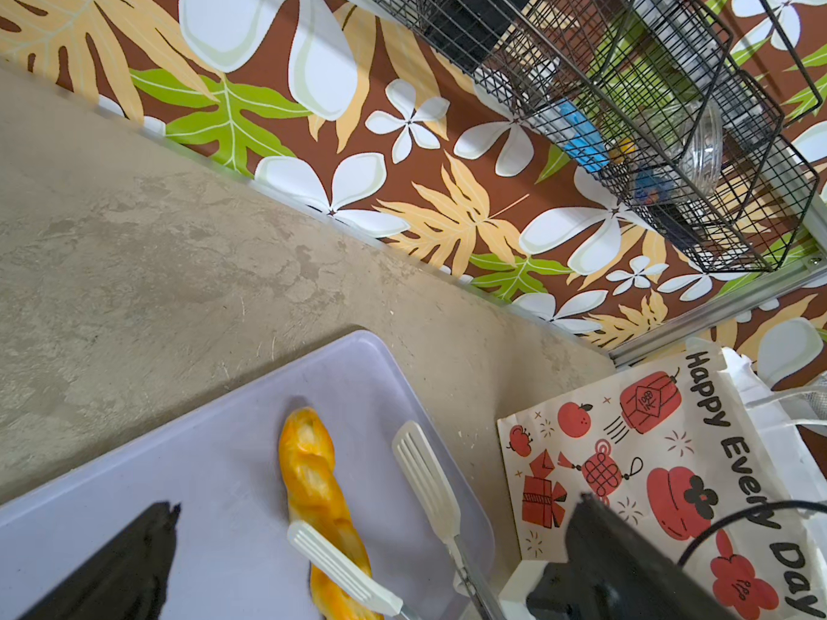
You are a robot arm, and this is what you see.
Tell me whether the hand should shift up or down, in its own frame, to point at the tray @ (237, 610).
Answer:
Down
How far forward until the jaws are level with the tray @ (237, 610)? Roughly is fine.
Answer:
10 centimetres
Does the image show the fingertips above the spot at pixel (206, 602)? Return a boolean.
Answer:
True
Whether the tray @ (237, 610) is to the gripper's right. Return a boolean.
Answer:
False
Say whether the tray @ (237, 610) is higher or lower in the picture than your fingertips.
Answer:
Lower
